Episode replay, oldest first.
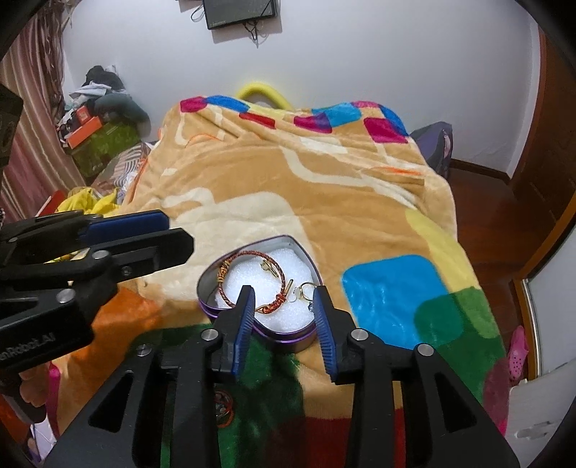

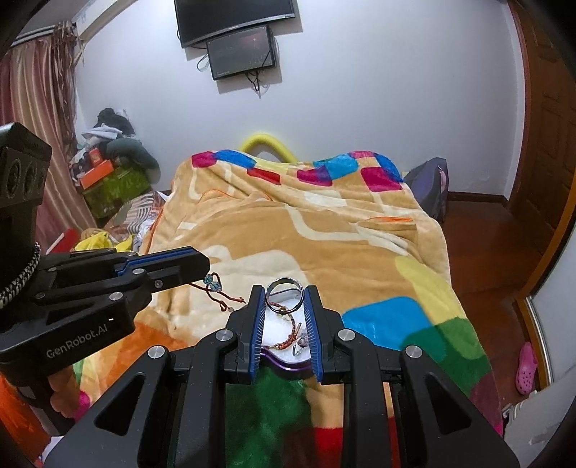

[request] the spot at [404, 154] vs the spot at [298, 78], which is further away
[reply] the spot at [404, 154]
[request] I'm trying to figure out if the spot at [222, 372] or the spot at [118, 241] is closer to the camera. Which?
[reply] the spot at [222, 372]
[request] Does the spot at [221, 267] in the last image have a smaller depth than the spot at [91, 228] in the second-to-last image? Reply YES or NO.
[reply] NO
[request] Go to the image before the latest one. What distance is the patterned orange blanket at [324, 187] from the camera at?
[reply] 28.2 cm
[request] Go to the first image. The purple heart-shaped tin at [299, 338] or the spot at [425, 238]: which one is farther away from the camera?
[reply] the spot at [425, 238]
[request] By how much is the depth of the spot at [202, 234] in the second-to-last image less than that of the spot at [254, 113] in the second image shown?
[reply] 99.6 cm
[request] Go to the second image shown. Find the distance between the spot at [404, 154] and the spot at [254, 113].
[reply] 102.6 cm
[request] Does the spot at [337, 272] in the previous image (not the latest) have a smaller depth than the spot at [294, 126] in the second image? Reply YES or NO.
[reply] YES
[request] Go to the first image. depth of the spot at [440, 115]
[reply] 100.6 cm
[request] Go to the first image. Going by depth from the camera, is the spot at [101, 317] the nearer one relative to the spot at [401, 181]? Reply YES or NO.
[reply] YES
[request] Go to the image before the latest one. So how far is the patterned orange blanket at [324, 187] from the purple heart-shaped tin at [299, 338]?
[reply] 20.0 cm
